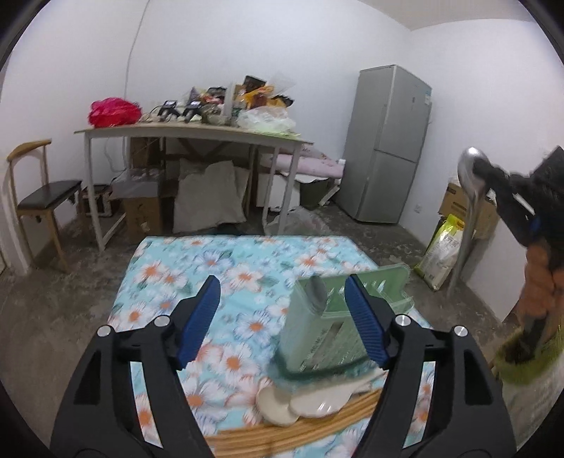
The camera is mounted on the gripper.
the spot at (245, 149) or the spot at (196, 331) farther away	spot at (245, 149)
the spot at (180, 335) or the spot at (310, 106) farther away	spot at (310, 106)
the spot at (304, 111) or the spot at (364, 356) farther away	spot at (304, 111)
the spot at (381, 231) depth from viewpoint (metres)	2.02
